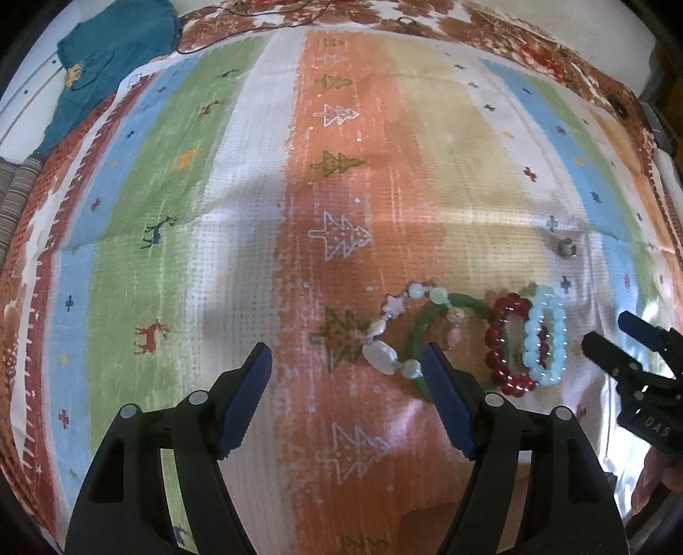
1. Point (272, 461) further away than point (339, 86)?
No.
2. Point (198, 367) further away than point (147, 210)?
No.
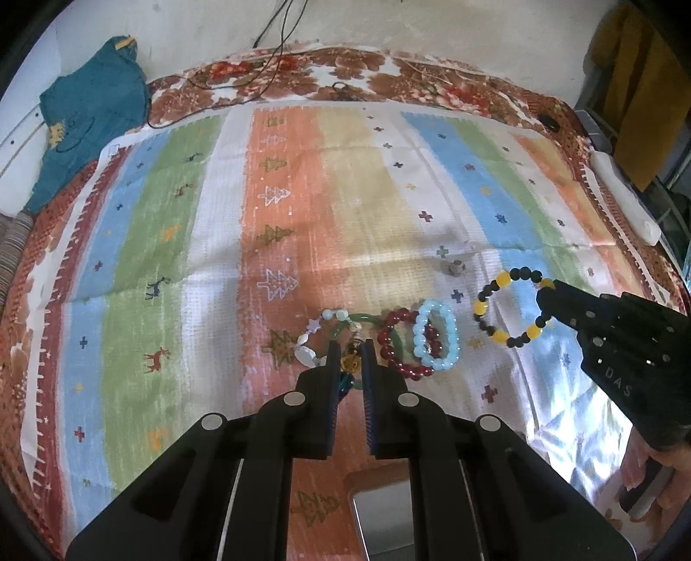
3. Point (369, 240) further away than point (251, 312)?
Yes.
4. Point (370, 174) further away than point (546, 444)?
Yes.
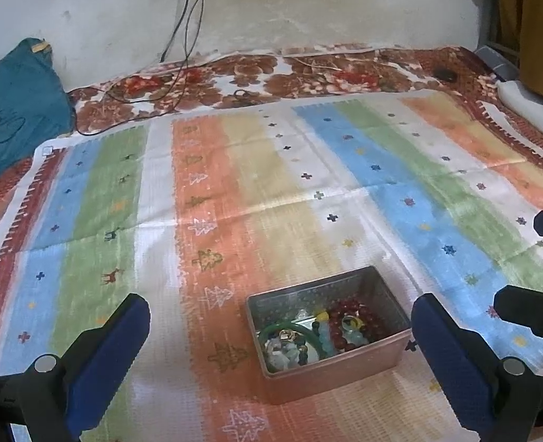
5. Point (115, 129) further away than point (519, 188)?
Yes.
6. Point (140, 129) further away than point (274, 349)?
Yes.
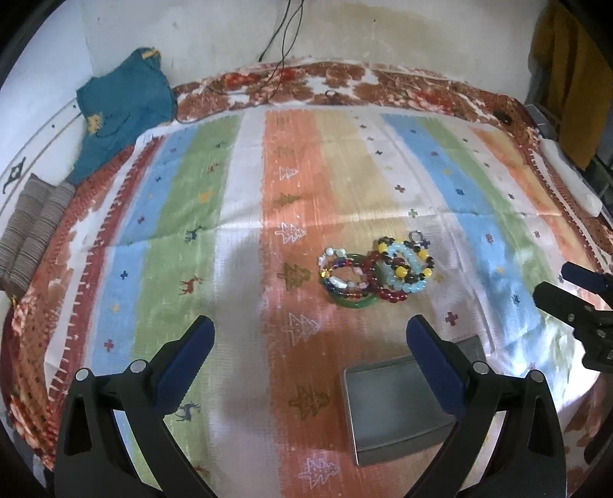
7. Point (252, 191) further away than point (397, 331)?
Yes.
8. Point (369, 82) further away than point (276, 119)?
Yes.
